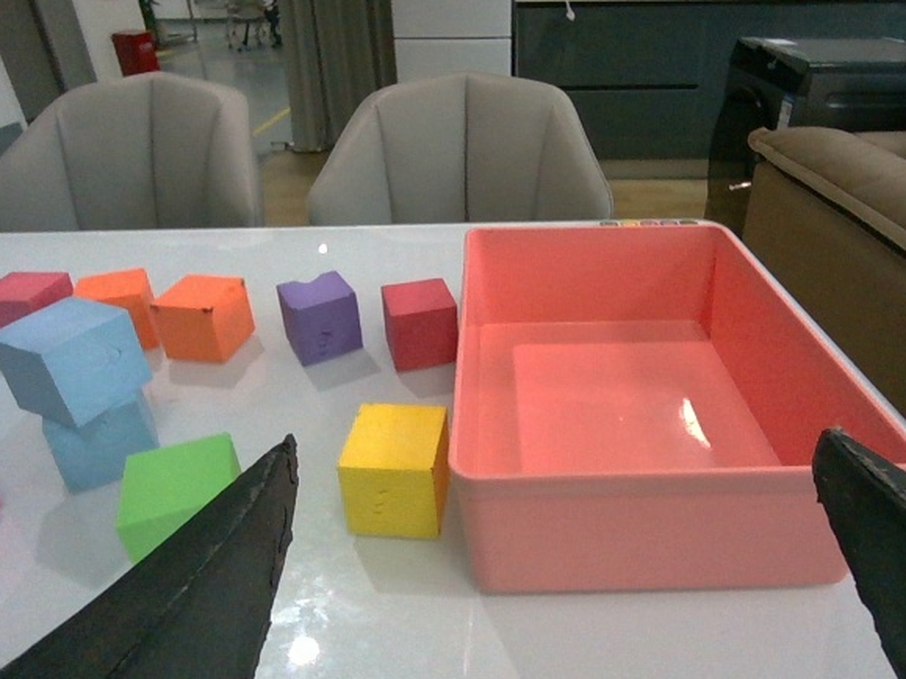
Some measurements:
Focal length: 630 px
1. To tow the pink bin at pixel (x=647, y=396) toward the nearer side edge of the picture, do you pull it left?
no
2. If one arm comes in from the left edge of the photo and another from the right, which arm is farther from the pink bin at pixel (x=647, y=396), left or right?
left
